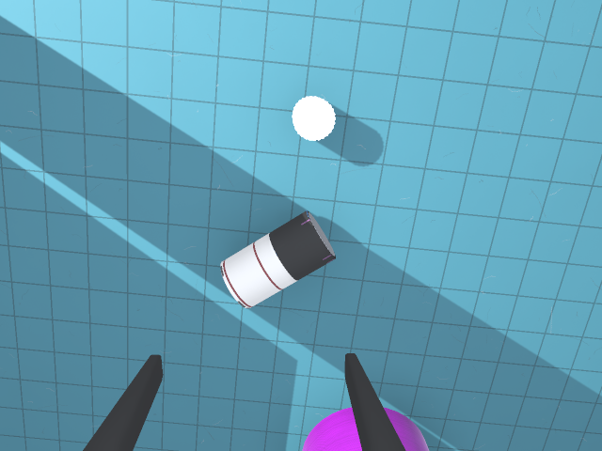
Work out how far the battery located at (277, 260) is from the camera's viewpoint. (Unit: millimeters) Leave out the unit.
254
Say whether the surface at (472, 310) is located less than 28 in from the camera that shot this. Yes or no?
yes
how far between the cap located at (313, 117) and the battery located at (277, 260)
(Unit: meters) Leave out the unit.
0.080
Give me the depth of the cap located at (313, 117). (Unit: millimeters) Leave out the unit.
236
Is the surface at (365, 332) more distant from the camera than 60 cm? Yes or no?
no
